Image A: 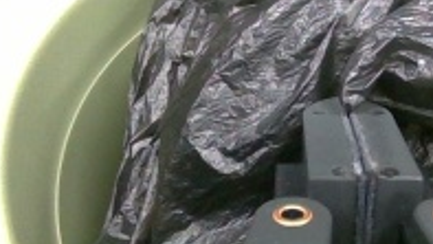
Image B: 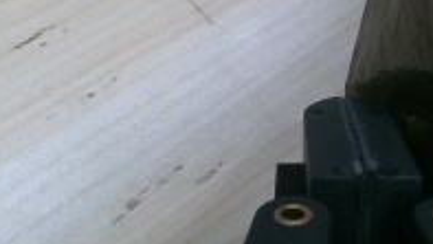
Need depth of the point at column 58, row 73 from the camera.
0.141 m
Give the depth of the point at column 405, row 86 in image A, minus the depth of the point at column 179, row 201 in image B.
-0.026 m
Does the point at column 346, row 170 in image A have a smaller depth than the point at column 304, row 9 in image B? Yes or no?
yes
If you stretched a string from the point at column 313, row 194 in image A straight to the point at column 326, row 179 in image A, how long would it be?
0.003 m
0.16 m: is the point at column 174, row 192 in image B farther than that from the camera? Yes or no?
no
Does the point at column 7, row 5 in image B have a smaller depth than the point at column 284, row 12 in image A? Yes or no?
no
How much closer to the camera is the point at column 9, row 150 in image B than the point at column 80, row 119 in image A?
0.045 m
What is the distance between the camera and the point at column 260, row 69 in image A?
0.121 m
